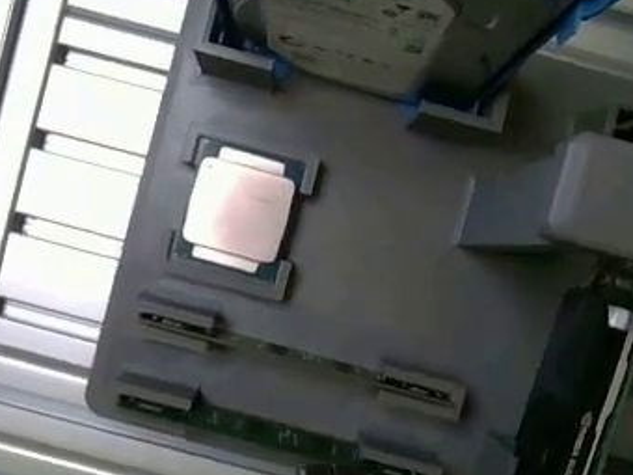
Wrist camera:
(1) Report the depth value at the long thin green ram stick @ column 261, row 427. In centimetres, please. Roughly is fine.
Solution: Approx. 32 cm.
(2) How far away from the viewer does the grey plastic tray @ column 425, row 298 sit in centimetres? Roughly is fine.
Solution: Approx. 33 cm.
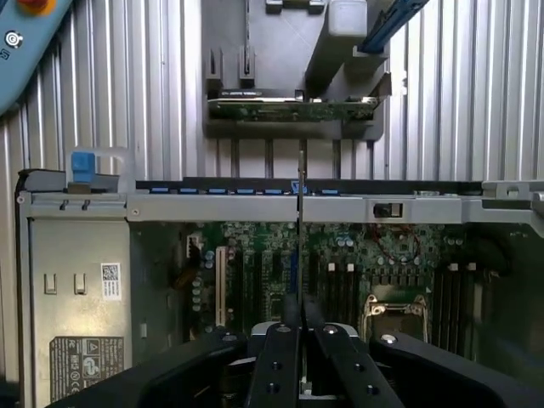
(3) Report the depth value at the surface at column 217, row 173. In centimetres, please. Roughly is fine.
Solution: Approx. 39 cm.
(4) How far away from the viewer does the surface at column 469, row 223 sit in centimetres? Roughly is fine.
Solution: Approx. 37 cm.
